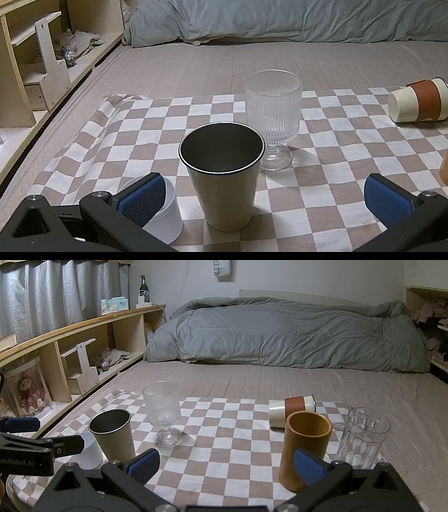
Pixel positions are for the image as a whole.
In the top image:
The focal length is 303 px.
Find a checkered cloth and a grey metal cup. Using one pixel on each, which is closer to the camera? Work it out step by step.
Checkered cloth: at (330, 134), depth ≈ 47.3 cm
Grey metal cup: at (222, 174), depth ≈ 25.2 cm
Comparison: 25.2 < 47.3
Closer to the camera: grey metal cup
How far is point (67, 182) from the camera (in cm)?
39.2
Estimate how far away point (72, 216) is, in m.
0.083
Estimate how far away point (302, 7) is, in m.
1.086
